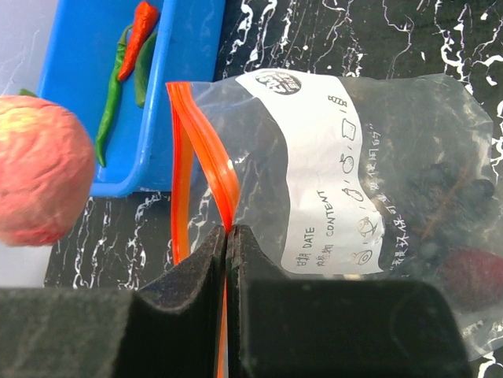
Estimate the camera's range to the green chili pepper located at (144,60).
582 millimetres, roughly.

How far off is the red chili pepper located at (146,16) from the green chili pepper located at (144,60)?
Best guess: 84 millimetres.

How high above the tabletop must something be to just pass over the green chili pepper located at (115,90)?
Its top is 25 millimetres up.

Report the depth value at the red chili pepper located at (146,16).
Around 597 millimetres.

